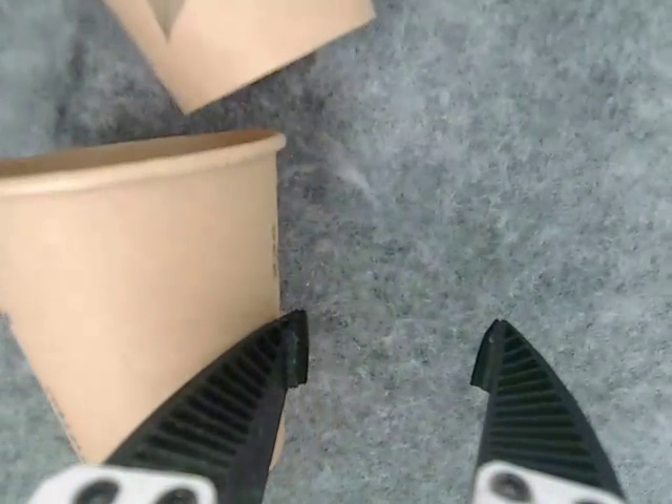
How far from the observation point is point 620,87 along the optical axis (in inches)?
6.25

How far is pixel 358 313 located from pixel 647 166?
0.372 feet

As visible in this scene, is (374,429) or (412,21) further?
(374,429)

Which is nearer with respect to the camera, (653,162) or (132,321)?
(132,321)

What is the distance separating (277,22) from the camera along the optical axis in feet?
0.30

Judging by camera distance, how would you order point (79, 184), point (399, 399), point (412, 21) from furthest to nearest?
1. point (399, 399)
2. point (412, 21)
3. point (79, 184)

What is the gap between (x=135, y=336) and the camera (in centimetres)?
9.1

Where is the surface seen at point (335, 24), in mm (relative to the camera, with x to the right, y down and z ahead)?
(-2, -47, 97)

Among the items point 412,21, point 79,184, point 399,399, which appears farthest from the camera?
point 399,399

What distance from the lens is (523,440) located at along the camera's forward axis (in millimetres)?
87

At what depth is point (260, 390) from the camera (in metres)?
0.10

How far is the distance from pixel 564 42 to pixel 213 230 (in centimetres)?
12.9

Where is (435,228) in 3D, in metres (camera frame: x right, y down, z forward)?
(0.030, -0.008, 0.159)

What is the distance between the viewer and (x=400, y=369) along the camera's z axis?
169mm

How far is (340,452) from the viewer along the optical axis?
0.567 ft

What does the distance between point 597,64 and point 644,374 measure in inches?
4.63

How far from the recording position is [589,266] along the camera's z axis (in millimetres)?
171

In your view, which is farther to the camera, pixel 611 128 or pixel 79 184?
pixel 611 128

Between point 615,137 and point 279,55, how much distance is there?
4.94 inches

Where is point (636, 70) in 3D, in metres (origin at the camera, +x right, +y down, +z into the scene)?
(0.097, -0.061, 0.158)

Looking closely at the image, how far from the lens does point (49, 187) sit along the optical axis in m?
0.08

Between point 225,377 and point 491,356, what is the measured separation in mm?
62

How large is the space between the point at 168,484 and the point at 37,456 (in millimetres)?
116
